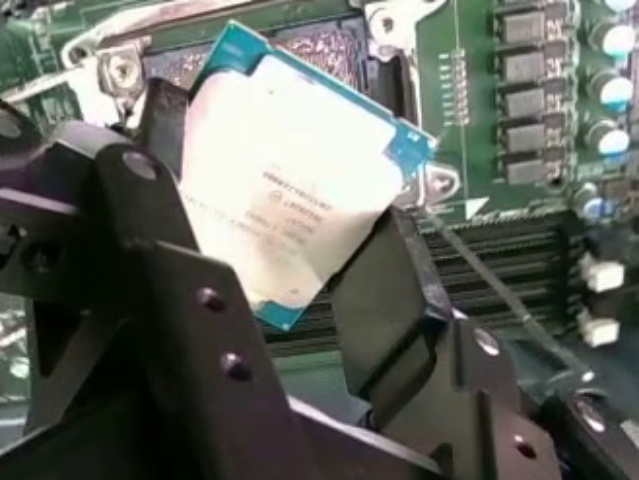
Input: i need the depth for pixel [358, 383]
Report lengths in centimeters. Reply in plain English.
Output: 14.1 cm, roughly.
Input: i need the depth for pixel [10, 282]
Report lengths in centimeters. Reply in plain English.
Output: 10.4 cm, roughly.
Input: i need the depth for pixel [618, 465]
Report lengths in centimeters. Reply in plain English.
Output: 11.4 cm, roughly.
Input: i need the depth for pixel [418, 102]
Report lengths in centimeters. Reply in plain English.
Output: 21.7 cm, roughly.
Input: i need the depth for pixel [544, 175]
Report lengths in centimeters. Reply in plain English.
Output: 23.1 cm, roughly.
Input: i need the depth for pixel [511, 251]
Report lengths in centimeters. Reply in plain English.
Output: 24.4 cm, roughly.
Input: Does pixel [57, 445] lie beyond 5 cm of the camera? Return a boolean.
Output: true
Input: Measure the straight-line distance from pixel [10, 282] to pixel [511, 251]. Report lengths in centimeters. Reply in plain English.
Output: About 17.3 cm, straight-line.
